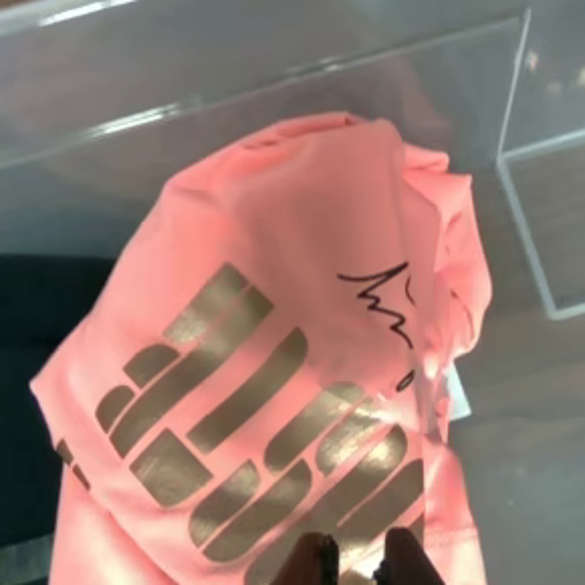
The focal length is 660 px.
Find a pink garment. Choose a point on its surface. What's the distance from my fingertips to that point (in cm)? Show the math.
Where the fingertips would meet: pixel (335, 563), depth ≈ 9.5 cm
Pink garment: pixel (241, 384), depth ≈ 18.3 cm
Forward = object depth − fingertip depth = 18.3 − 9.5 = 8.8 cm
Right of the fingertips ≈ -2.7 cm
Down from the fingertips ≈ -1.9 cm
Distance = √(forward² + right² + down²) = √(8.8² + (-2.7)² + (-1.9)²) = 9.4 cm
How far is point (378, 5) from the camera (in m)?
0.15
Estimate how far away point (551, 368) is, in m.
0.25
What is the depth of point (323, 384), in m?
0.18
